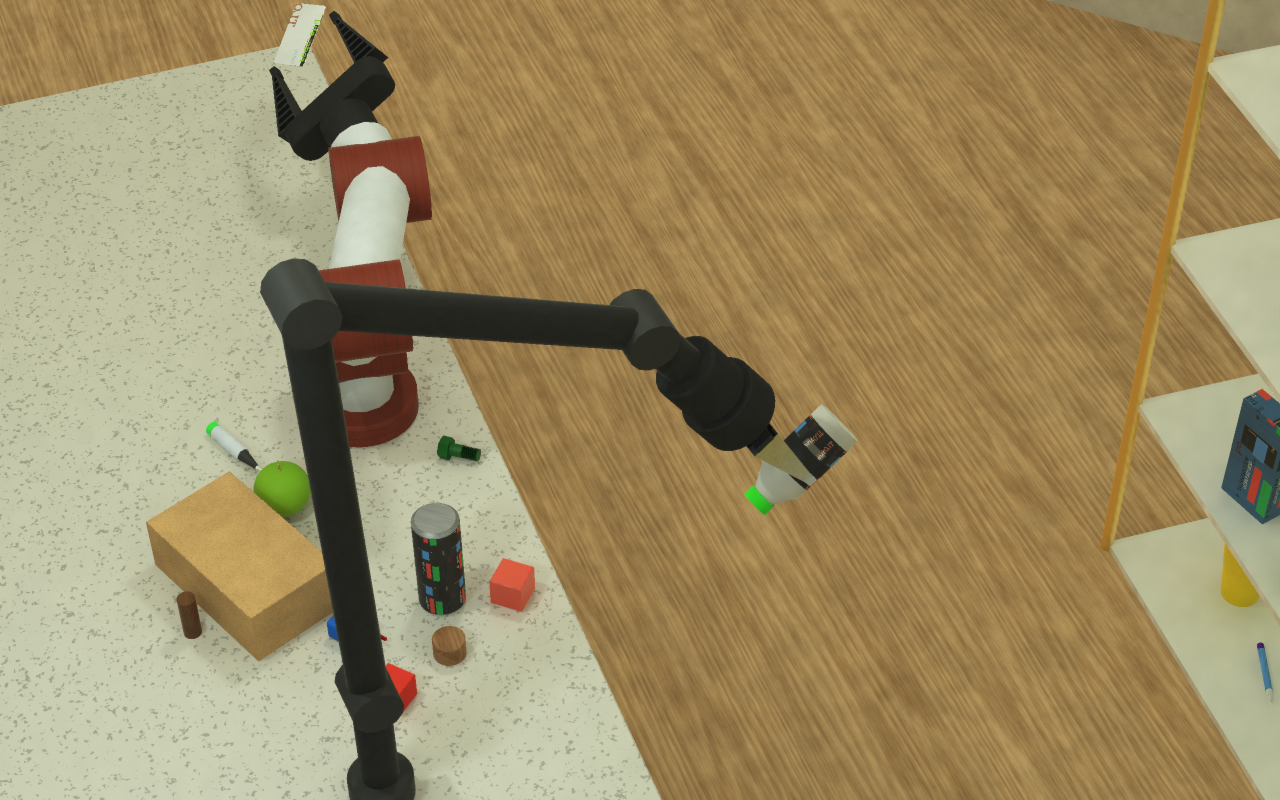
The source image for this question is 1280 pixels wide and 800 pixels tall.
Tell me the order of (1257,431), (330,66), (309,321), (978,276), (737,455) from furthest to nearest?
(330,66) > (978,276) > (737,455) > (1257,431) > (309,321)

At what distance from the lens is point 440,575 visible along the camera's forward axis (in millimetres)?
2527

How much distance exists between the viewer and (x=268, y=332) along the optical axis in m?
2.92

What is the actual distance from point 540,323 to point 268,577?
62.3 centimetres

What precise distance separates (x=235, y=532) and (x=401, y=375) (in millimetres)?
336

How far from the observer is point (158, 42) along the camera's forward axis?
463.0cm

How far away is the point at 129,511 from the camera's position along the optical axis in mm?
2694

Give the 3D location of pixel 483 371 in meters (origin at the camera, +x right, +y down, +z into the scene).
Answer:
(-0.266, -0.049, 3.938)

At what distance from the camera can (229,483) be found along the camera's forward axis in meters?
2.62

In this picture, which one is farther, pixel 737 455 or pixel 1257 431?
pixel 737 455

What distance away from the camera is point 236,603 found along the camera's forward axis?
2.50 m

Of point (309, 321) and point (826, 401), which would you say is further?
point (826, 401)

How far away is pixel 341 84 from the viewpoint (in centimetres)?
287.8

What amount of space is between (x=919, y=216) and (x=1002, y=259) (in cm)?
18.4

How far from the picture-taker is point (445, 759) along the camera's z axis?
2435mm

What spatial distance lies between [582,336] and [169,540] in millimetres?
700

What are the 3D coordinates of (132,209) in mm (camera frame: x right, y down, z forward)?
(-678, -255, 3092)
